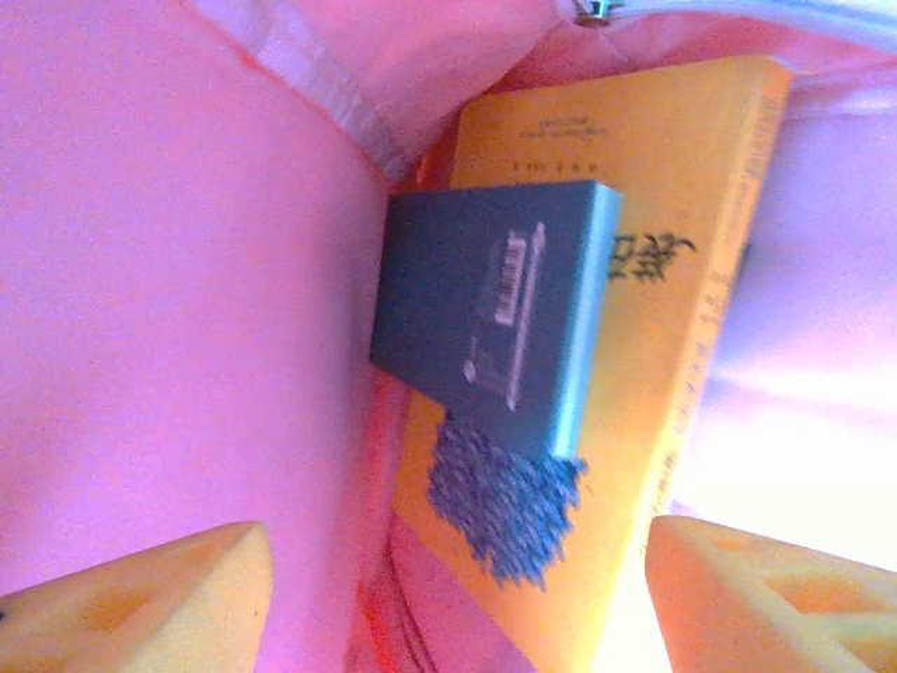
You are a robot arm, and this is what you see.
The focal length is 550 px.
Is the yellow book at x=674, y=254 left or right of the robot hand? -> Right
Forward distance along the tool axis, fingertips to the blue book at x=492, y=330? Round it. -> ~0.11 meters
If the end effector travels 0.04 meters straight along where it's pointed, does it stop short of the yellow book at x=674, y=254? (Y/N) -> Y
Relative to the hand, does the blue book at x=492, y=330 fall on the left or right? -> Right
